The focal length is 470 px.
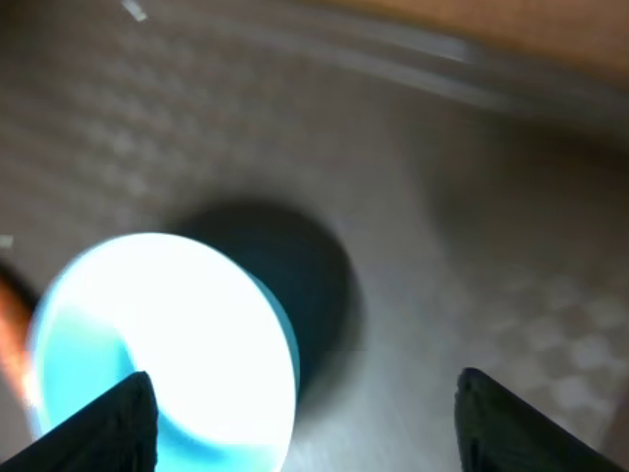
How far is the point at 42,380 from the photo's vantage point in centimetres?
19.9

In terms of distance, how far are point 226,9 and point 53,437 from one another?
8.58 inches

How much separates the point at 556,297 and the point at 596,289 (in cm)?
1.4

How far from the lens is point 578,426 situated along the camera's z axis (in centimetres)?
18.6

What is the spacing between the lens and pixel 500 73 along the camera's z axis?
0.651 ft

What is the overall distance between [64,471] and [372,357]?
16.1 cm

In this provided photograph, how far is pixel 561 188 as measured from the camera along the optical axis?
7.54 inches

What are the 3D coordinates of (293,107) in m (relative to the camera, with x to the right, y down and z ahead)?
(-0.010, -0.061, 0.222)

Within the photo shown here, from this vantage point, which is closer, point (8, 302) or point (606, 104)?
point (606, 104)

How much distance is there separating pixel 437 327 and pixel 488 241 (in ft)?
0.136

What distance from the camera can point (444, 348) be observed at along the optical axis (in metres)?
0.200

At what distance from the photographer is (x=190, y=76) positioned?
0.237m

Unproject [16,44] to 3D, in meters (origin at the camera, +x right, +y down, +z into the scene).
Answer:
(-0.174, -0.112, 0.268)

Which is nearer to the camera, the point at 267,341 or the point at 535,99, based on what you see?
the point at 535,99

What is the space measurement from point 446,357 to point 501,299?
0.033m

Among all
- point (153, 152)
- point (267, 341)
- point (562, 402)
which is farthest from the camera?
point (153, 152)

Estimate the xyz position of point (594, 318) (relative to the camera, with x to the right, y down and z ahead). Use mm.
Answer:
(109, 32, 187)

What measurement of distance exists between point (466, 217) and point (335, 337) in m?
0.077

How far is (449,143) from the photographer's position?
0.203m

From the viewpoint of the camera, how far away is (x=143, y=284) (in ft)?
0.753

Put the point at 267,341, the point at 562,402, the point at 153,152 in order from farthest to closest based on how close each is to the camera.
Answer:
the point at 153,152
the point at 267,341
the point at 562,402

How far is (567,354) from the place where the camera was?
0.189 m

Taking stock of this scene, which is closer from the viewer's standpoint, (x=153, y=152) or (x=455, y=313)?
(x=455, y=313)
